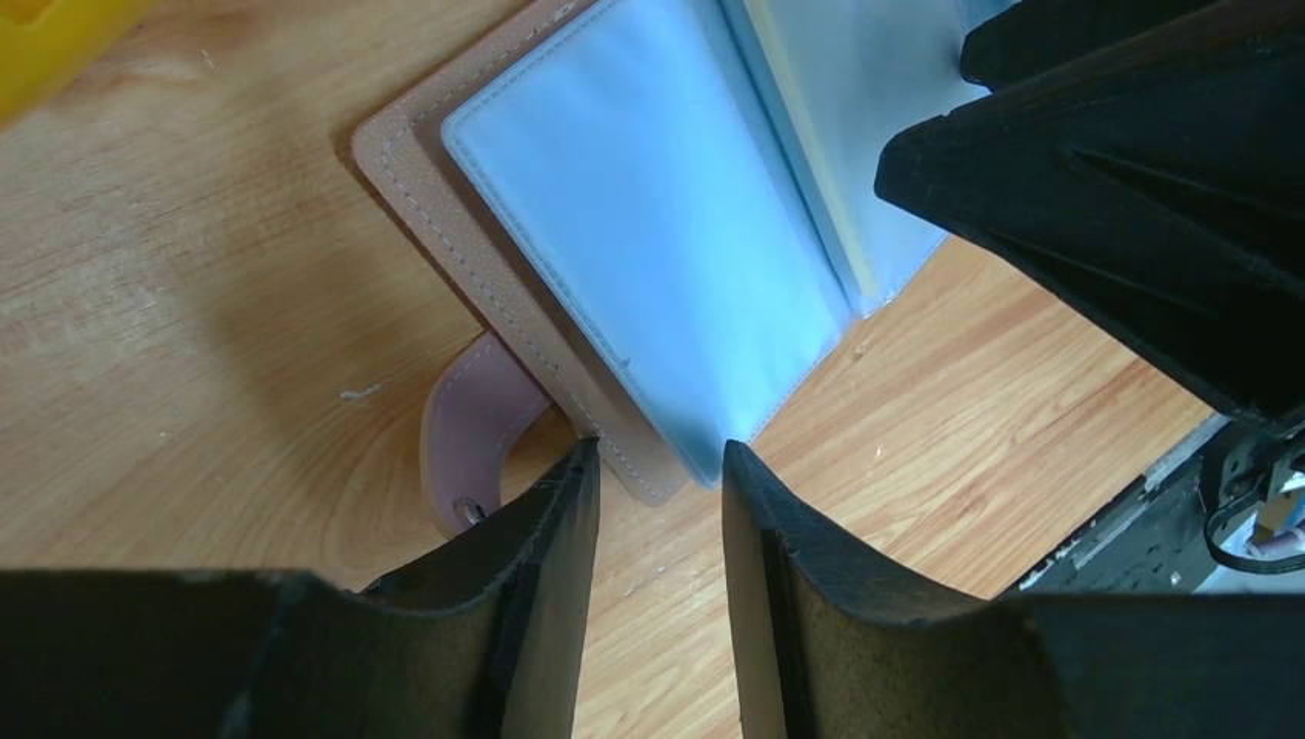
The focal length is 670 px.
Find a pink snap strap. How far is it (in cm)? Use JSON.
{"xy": [468, 424], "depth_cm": 13.3}
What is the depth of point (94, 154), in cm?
9.5
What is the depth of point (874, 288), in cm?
16.2
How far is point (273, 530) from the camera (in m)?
0.123
